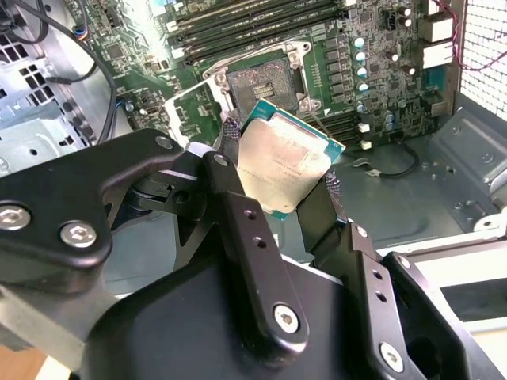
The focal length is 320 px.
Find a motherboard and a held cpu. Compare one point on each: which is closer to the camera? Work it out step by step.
Motherboard: pixel (376, 32), depth ≈ 27.2 cm
Held cpu: pixel (290, 158), depth ≈ 14.1 cm
Comparison: 14.1 < 27.2
Answer: held cpu
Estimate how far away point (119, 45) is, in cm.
28.3
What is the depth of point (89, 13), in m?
0.269
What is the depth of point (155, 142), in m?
0.099
